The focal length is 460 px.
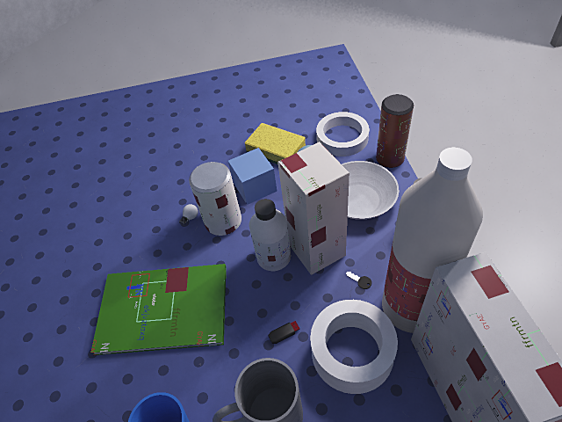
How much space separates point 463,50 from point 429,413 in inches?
75.99

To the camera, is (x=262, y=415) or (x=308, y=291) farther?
(x=308, y=291)

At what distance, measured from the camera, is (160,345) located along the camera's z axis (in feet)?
2.21

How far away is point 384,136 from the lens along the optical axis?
31.76 inches

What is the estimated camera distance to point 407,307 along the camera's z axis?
60.8cm

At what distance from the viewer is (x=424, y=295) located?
0.57 meters

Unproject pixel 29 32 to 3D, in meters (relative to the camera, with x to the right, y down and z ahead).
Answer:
(-1.343, -0.949, 2.452)

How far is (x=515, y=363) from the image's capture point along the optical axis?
42.9 centimetres

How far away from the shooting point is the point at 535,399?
0.41m

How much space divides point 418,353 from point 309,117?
0.53 m

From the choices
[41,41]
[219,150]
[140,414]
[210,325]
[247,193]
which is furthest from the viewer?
[41,41]

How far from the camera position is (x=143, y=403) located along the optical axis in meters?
0.55

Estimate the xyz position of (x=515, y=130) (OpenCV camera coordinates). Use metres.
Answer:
(0.901, -0.309, 1.769)

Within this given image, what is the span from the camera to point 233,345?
0.67 m

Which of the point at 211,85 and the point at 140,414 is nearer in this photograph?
the point at 140,414

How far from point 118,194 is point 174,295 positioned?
270 mm

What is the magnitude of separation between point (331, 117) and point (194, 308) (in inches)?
18.40
